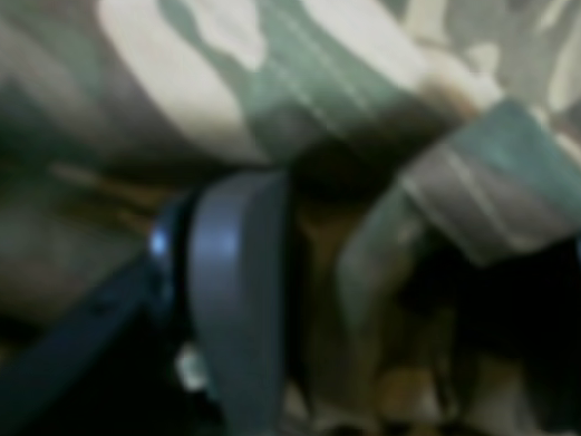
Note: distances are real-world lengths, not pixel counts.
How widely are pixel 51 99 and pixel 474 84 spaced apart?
6.5cm

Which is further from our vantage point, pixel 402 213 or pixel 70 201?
pixel 70 201

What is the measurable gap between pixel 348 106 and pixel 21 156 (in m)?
0.056

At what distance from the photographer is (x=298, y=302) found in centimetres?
9.9

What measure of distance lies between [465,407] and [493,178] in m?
0.043

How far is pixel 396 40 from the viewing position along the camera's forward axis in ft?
0.297

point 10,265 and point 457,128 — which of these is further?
point 10,265

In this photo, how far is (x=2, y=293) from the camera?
0.387ft

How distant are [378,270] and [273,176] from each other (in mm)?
21

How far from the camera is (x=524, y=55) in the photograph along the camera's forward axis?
0.342ft

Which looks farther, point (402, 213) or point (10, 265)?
point (10, 265)

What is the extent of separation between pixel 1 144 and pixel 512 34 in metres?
0.088

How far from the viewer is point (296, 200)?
0.101 m

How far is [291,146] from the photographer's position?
0.096m

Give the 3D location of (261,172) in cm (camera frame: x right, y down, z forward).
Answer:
(-0.4, -0.7, 9.5)

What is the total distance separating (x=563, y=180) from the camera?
0.078 meters

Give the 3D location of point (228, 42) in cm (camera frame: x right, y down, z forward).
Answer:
(-0.8, -2.6, 9.6)

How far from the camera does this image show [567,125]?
0.335ft

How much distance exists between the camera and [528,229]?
3.16 inches

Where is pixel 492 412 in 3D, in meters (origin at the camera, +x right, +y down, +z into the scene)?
(0.035, 0.034, 0.100)
